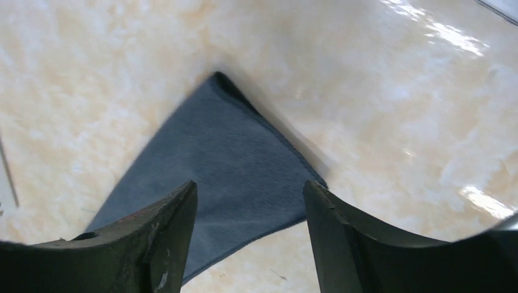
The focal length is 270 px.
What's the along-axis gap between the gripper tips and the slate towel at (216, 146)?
7 centimeters
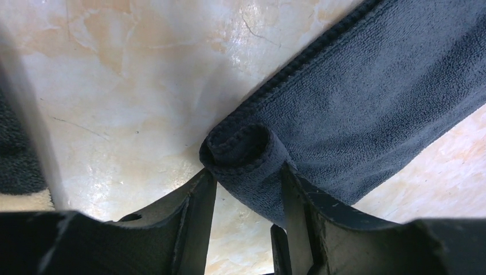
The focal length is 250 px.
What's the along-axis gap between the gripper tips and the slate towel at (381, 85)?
4 centimeters
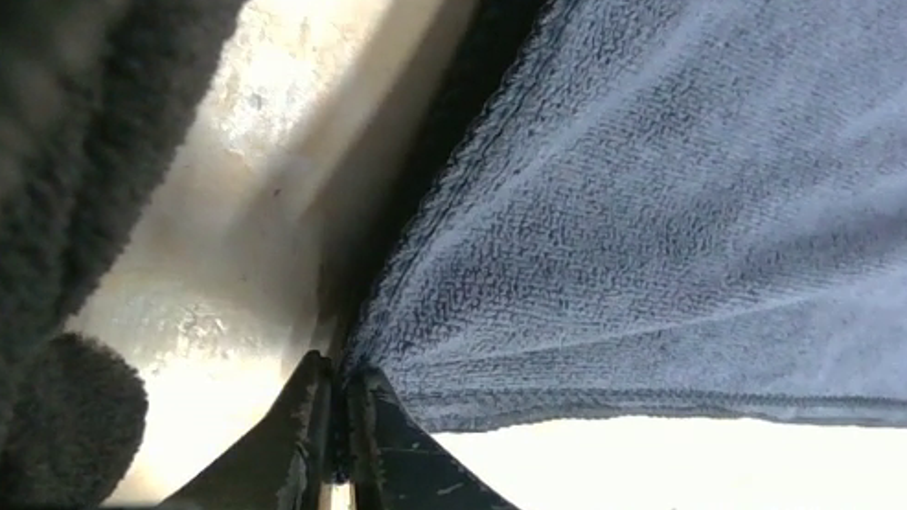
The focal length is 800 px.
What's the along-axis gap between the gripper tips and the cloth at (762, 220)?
4 centimeters
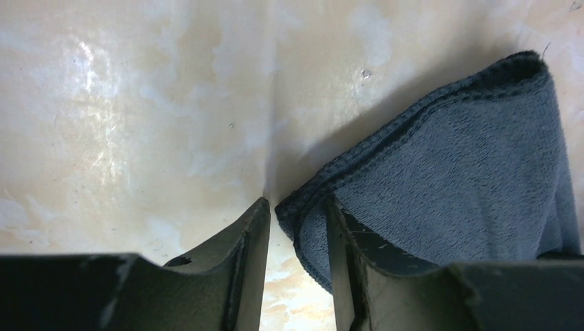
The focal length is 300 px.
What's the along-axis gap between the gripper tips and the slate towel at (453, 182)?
1 centimeter
